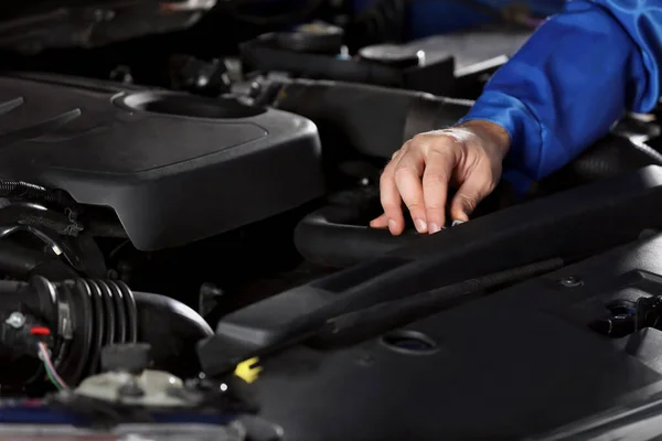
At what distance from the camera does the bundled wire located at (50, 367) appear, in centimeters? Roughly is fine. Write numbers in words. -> One hundred thirty-two centimetres
